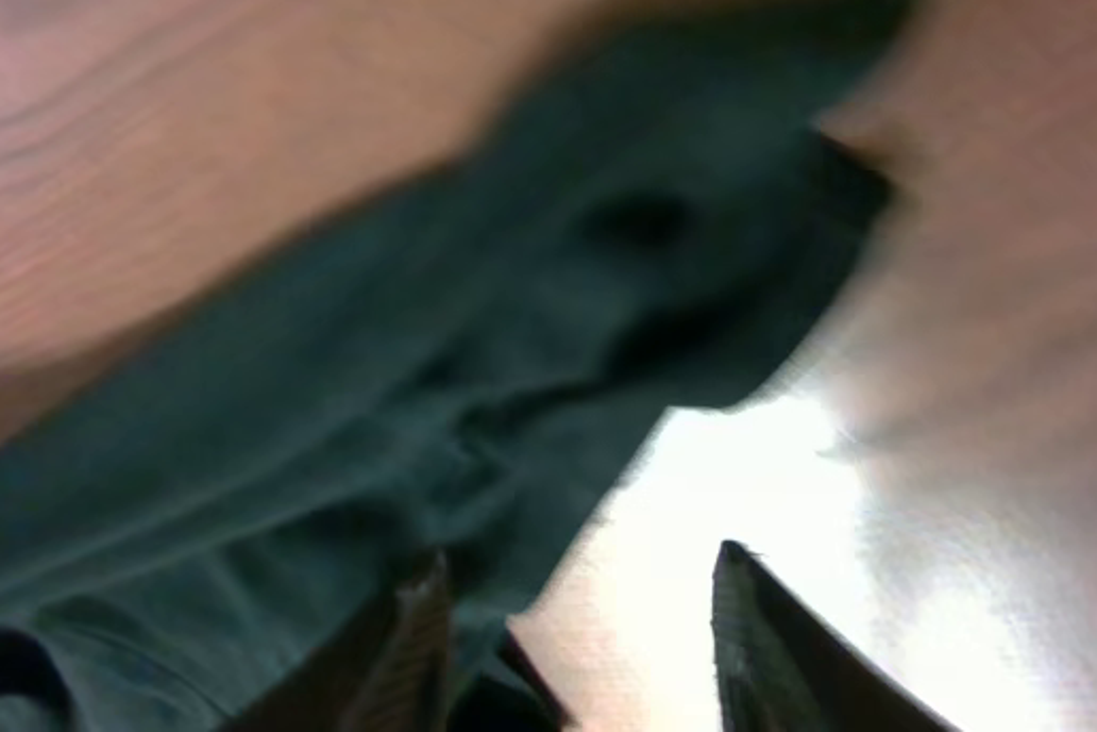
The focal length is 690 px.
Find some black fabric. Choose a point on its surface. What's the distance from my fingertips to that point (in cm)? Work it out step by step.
Where the fingertips would meet: at (574, 599), depth ≈ 9.5 cm
Black fabric: at (400, 401), depth ≈ 23.9 cm
Ahead = object depth - fingertip depth = 23.9 - 9.5 = 14.4 cm
Right of the fingertips ≈ -6.0 cm
Down from the fingertips ≈ -1.6 cm
Total distance = √(ahead² + right² + down²) = √(14.4² + (-6.0)² + (-1.6)²) = 15.7 cm
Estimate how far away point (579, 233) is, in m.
0.20
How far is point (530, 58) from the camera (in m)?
0.19
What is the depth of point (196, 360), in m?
0.27
